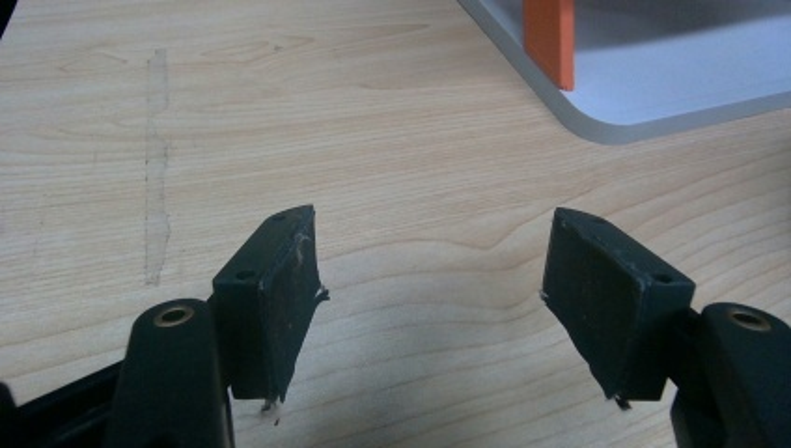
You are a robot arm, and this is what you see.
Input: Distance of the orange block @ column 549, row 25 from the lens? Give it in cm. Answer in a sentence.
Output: As far as I can tell, the orange block @ column 549, row 25 is 19.3 centimetres from the camera.
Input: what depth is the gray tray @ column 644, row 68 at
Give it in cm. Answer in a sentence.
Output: The gray tray @ column 644, row 68 is at a depth of 22.1 centimetres.
